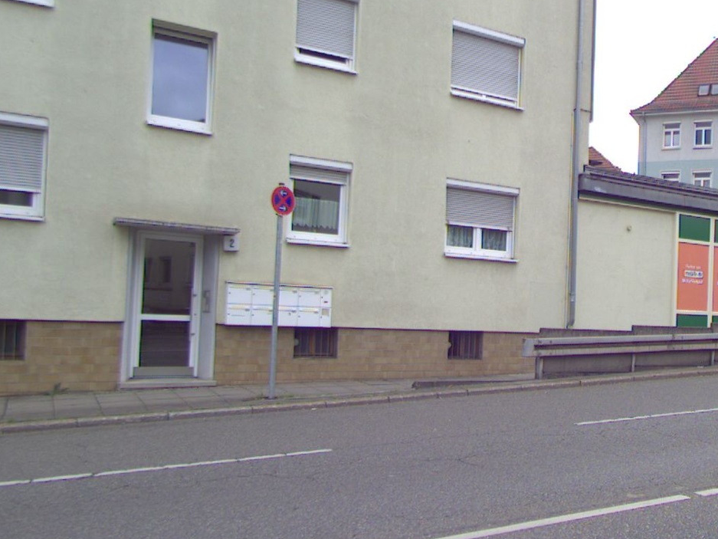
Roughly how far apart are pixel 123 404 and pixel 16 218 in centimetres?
319

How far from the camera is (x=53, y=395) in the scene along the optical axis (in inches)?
435

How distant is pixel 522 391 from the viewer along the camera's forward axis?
36.1 ft

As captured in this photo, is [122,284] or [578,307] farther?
[578,307]

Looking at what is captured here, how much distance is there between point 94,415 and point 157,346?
14.2ft

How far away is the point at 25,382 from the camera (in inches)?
457

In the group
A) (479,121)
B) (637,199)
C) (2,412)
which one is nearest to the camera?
(2,412)

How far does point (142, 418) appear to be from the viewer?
9.76 m

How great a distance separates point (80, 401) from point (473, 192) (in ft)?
24.8

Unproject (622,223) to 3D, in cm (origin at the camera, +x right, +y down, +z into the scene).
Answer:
(571, -98, 1576)

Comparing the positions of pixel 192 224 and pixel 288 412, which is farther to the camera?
pixel 192 224

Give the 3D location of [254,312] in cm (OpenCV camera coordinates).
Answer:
(-162, 66, 1265)

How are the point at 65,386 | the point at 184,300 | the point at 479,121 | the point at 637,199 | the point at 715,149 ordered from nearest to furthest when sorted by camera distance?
the point at 65,386
the point at 184,300
the point at 479,121
the point at 637,199
the point at 715,149

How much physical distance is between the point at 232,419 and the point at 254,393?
5.16 ft

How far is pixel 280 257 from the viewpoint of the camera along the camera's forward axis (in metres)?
13.0

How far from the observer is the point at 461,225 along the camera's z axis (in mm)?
14581

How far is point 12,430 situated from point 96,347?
2.94 m

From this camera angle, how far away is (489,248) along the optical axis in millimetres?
14625

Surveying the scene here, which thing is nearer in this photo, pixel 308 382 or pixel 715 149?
pixel 308 382

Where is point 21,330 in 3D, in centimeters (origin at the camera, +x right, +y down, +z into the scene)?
(-458, 84, 1160)

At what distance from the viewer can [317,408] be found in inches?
400

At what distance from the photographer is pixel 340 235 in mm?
13439

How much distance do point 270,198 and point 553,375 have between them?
17.4 feet
